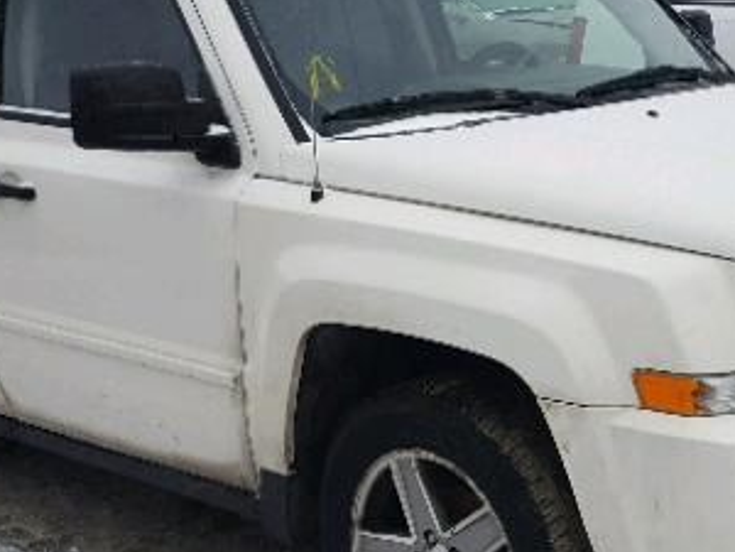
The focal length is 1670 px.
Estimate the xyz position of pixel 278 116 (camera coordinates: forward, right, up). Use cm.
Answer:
(381, -20, 36)

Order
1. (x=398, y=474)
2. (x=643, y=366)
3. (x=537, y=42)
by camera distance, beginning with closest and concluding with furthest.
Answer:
1. (x=643, y=366)
2. (x=398, y=474)
3. (x=537, y=42)

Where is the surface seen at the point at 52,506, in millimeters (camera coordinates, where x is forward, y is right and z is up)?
(5291, -994, -729)

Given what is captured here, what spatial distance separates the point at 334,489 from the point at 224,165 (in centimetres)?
78

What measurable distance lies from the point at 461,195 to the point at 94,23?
4.55 ft

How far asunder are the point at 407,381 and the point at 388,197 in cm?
40

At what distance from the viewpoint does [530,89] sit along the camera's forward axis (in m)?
4.00

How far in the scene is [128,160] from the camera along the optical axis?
4.11 meters

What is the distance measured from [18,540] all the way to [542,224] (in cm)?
241

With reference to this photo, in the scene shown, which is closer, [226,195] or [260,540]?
[226,195]

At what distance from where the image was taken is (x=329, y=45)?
3.99m

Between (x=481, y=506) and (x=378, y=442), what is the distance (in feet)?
0.86

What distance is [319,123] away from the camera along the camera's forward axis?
12.5 ft

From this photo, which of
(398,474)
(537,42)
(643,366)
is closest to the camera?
(643,366)

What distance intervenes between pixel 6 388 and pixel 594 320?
217 cm

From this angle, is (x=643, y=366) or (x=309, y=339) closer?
(x=643, y=366)

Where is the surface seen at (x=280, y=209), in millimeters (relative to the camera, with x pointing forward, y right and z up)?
(3699, -191, 145)

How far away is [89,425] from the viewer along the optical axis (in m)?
4.44

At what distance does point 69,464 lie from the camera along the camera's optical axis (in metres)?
5.67

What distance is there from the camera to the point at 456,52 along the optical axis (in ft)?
13.5

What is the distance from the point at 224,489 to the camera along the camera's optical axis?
411cm

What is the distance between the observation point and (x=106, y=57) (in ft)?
14.1
